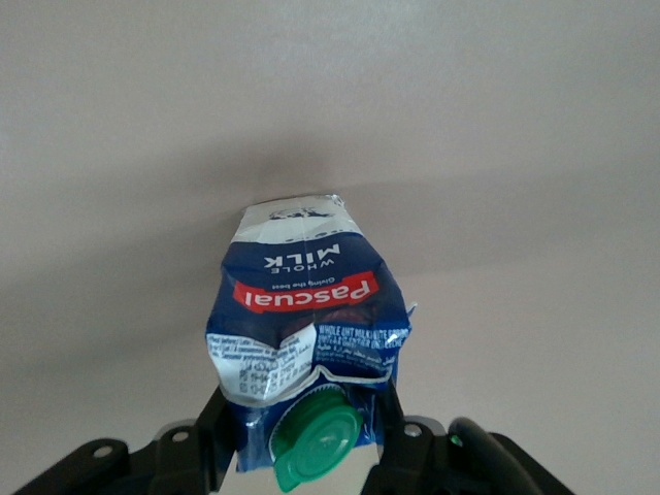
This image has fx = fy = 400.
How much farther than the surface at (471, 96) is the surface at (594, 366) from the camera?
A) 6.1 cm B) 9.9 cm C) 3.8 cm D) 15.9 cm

B

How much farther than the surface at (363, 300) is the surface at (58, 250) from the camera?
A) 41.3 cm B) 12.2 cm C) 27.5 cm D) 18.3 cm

D

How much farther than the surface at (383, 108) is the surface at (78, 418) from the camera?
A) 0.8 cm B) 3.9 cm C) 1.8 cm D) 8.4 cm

D

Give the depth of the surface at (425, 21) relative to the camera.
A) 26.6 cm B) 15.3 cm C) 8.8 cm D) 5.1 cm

A

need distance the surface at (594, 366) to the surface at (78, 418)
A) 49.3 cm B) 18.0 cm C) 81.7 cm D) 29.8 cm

A

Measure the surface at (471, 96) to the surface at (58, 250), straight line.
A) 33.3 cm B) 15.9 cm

A

